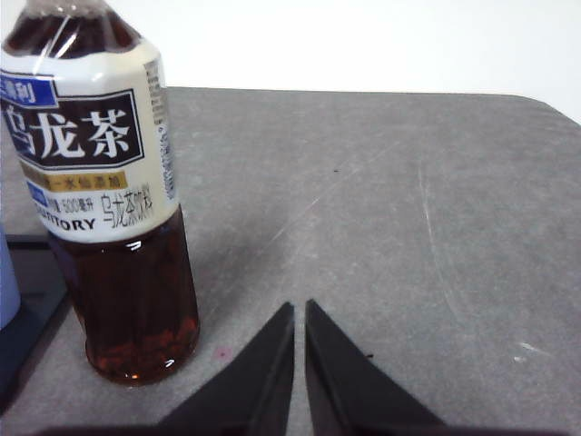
1. What's the distance to the point at <134, 389> from the camera position? Reply in plain English.
The distance between the lens and the point at <134, 389> is 0.226 m.
2. depth of the point at <156, 389>
Reply in plain English.
The range from the camera to the point at <156, 389> is 0.227 m.
3. Tell me how far into the scene the point at <247, 81> sits, measured from the camera. Reply in plain English.
From the viewpoint of this photo, the point at <247, 81> is 0.679 m away.
4. Would you say the point at <403, 312> or the point at <311, 241> is farther from the camera? Reply in plain English.
Between the point at <311, 241> and the point at <403, 312>, the one that lies farther from the camera is the point at <311, 241>.
5. Which object lies further away from the lens, the point at <506, 371> or the point at <398, 213>? Reply in plain English.
Measured from the camera, the farther of the point at <506, 371> and the point at <398, 213> is the point at <398, 213>.
6. In three-dimensional space, how far apart are the point at <134, 389> and the point at <247, 81>? Reply in plain English.
The point at <134, 389> and the point at <247, 81> are 0.554 m apart.
7. I need the actual distance from the point at <398, 213> to the point at <156, 389>, not the on-screen one. Reply in plain English.
The straight-line distance between the point at <398, 213> and the point at <156, 389> is 0.255 m.
